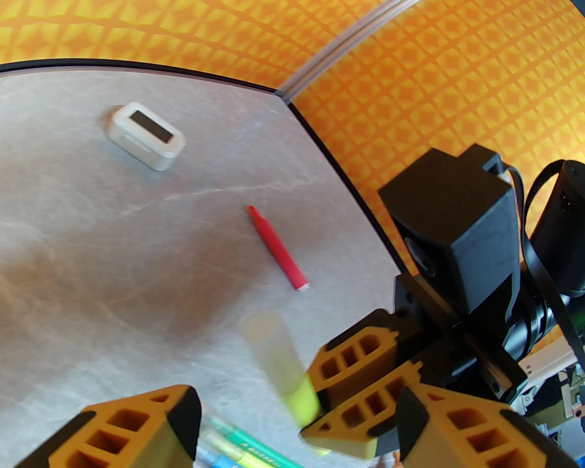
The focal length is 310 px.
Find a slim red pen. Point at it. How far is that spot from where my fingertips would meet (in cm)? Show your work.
Where the fingertips would meet: pixel (275, 387), depth ≈ 9.2 cm
Slim red pen: pixel (275, 248), depth ≈ 37.0 cm
Forward = object depth - fingertip depth = 37.0 - 9.2 = 27.8 cm
Right of the fingertips ≈ -1.4 cm
Down from the fingertips ≈ -4.3 cm
Distance = sqrt(forward^2 + right^2 + down^2) = sqrt(27.8^2 + (-1.4)^2 + (-4.3)^2) = 28.2 cm
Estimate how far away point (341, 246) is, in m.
0.513
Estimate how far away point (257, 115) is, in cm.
54.4
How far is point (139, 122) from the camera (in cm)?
27.8
